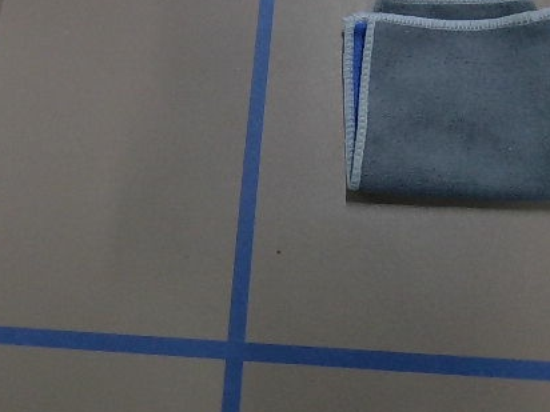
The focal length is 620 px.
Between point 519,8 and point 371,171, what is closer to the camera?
point 371,171

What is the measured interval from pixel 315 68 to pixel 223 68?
60mm

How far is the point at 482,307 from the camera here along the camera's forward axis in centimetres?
34.4

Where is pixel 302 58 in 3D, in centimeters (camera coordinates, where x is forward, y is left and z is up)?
(39.4, -1.8, 9.6)

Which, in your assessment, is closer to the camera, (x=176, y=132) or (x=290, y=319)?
(x=290, y=319)

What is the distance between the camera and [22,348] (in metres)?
0.36

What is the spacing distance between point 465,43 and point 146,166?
0.692 feet

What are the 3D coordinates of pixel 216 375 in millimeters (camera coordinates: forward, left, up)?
(345, 32, -93)

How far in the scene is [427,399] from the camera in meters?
0.33

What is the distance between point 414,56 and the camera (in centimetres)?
37.6

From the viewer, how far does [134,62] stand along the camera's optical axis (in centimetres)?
40.3

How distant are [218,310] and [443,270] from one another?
12.9cm

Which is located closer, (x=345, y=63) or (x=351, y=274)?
(x=351, y=274)

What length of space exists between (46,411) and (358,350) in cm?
17.6

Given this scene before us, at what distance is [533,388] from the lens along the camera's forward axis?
13.04 inches

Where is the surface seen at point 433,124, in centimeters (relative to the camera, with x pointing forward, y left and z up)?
(36.3, -9.3, 4.8)

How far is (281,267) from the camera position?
0.36 meters

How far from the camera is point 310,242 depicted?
0.36 meters

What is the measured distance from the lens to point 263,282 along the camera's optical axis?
357 millimetres

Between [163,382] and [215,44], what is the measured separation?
21.2cm

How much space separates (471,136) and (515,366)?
0.13 m
